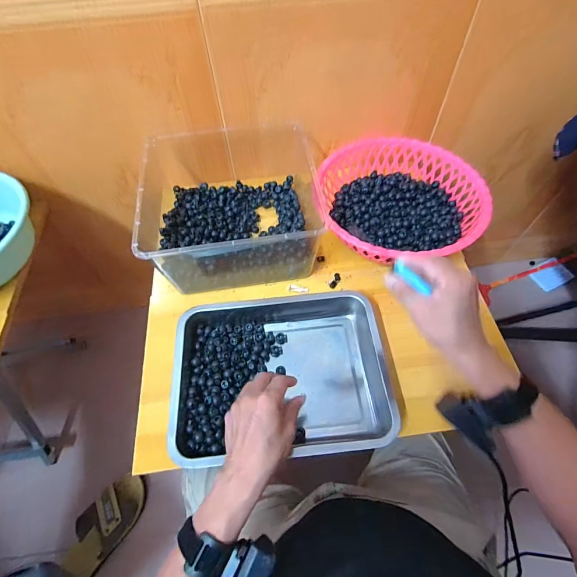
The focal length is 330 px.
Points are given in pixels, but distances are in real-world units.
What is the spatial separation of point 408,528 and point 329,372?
23.0 centimetres

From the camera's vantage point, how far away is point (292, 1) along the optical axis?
0.545 metres

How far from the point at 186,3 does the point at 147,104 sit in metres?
0.179

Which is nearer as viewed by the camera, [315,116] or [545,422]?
[545,422]

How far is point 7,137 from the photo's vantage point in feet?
2.147

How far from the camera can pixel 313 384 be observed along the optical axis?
20.37 inches

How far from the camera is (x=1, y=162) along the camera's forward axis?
0.694m

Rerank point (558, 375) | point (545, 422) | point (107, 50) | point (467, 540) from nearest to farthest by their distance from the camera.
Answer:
point (545, 422) < point (467, 540) < point (107, 50) < point (558, 375)

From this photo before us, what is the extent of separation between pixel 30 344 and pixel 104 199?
0.491 metres

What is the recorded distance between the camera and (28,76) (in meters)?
0.588

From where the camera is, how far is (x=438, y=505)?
50.3cm

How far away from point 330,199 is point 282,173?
0.176 m

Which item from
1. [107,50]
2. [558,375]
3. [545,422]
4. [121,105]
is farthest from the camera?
[558,375]

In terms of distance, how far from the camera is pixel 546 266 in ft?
3.835

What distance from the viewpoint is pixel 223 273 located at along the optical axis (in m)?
0.585

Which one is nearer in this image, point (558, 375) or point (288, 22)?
point (288, 22)

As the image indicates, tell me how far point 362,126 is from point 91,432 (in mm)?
1113

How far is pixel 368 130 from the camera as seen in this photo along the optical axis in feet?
2.367

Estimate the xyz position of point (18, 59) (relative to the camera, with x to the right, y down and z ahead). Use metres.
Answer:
(-0.443, -0.373, 0.567)

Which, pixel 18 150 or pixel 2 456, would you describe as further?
pixel 2 456

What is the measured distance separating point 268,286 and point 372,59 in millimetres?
455

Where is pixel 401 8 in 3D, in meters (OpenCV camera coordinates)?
(0.187, -0.459, 0.568)

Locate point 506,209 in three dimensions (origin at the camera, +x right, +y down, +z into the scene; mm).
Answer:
(741, -263, 1134)
